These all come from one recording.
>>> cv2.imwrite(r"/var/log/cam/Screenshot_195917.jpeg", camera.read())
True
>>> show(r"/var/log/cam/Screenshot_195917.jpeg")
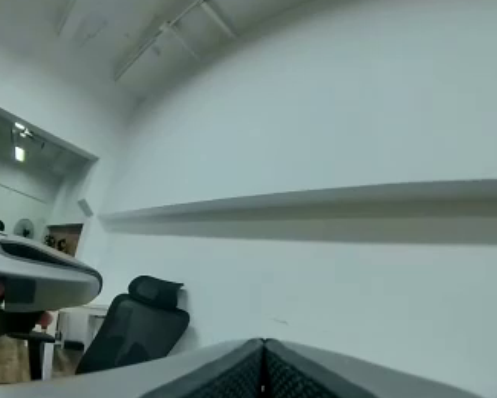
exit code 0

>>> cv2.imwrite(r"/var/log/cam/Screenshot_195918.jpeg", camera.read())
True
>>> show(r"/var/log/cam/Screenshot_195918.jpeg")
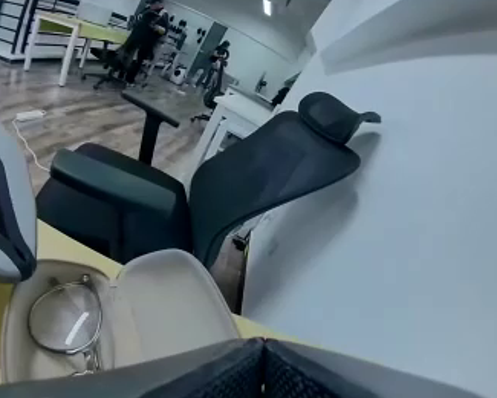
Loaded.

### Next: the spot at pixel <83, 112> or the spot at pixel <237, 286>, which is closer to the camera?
the spot at pixel <237, 286>

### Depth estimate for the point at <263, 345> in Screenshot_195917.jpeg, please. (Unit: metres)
roughly 0.093 meters

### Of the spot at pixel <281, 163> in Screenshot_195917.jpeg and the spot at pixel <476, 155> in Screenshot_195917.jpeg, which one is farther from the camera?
the spot at pixel <281, 163> in Screenshot_195917.jpeg

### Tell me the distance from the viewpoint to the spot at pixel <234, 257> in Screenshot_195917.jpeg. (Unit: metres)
roughly 1.076 meters

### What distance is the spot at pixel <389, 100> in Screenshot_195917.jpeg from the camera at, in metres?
roughly 0.743 meters

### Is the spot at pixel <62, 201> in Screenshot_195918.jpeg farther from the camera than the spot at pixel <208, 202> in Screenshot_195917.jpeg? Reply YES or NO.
NO

